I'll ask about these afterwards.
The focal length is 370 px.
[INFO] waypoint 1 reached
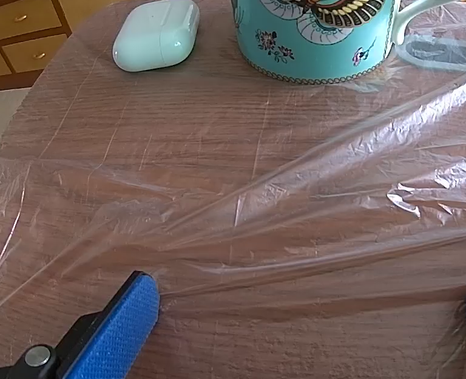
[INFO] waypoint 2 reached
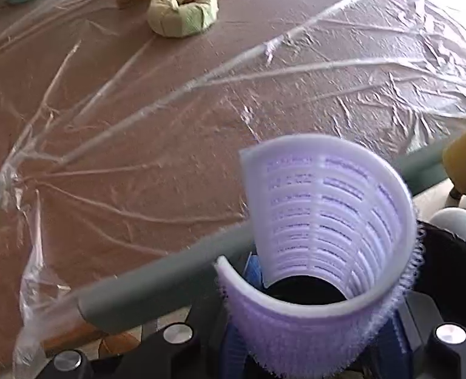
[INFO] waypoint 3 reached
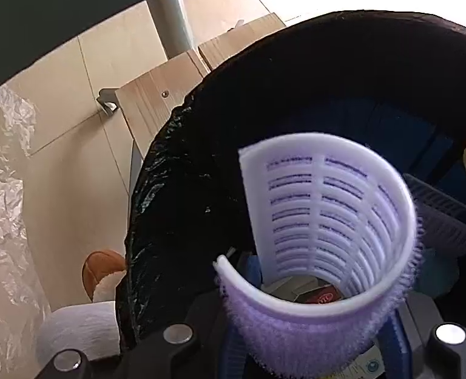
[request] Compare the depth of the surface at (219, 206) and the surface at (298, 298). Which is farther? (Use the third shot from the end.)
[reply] the surface at (219, 206)
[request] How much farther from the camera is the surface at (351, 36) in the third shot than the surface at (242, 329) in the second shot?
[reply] 8.7 cm
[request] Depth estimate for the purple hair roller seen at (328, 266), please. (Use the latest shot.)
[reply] 10.8 cm
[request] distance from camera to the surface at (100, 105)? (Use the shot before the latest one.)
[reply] 22.8 cm
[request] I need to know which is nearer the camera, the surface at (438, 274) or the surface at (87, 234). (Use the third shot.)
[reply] the surface at (438, 274)
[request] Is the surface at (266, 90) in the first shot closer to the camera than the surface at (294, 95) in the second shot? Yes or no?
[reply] yes
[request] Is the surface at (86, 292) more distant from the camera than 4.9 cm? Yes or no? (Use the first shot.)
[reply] yes
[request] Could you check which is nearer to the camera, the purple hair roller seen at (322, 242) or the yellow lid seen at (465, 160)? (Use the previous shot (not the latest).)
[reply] the purple hair roller
